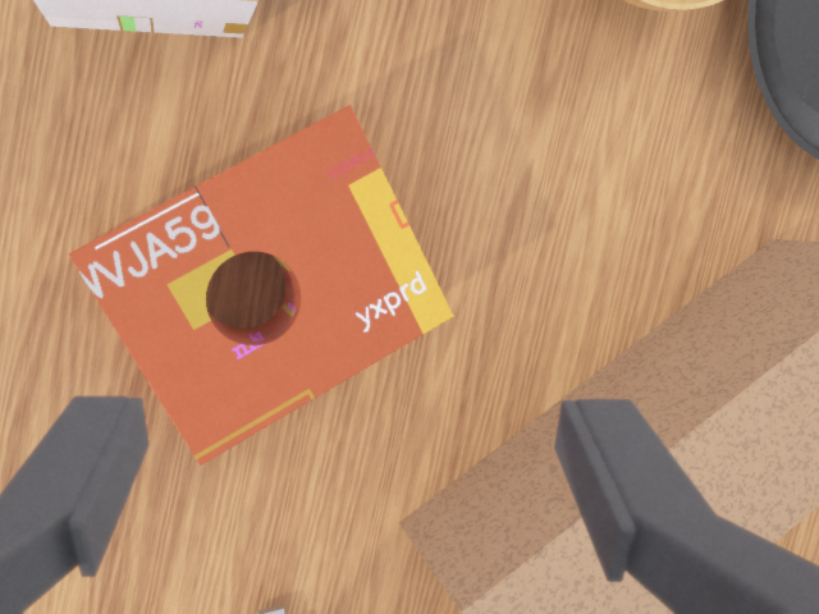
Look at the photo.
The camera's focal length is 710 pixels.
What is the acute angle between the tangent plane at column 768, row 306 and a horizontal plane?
90 degrees
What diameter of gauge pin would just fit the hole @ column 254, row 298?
3.6 cm
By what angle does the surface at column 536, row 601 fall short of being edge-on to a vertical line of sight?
90 degrees
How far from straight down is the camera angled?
21 degrees
